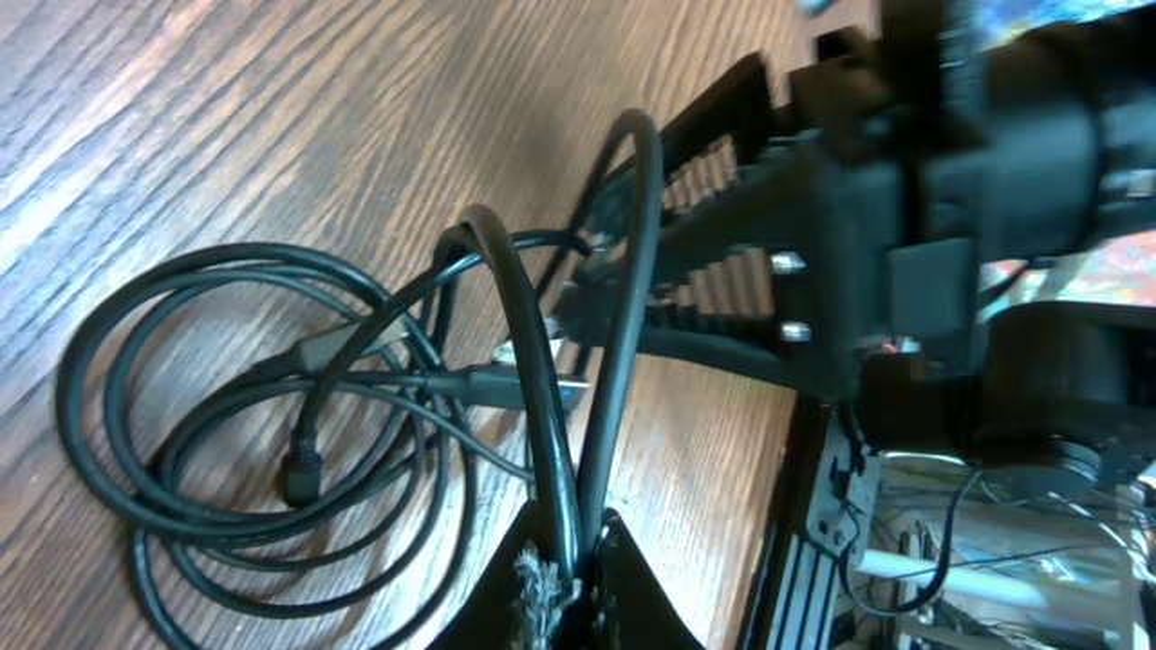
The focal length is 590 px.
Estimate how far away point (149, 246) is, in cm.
17.8
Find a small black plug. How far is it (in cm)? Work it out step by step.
Location: (302, 459)
Edges: (301, 450), (301, 508)
Span in the image = 508 - 450 = 58 px
True span ≈ 2.0 cm
Distance from the camera = focal length × true span / span in the image = 590 × 2.0 / 58 = 20.3 cm
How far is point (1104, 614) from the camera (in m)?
1.047
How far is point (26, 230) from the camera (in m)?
0.162
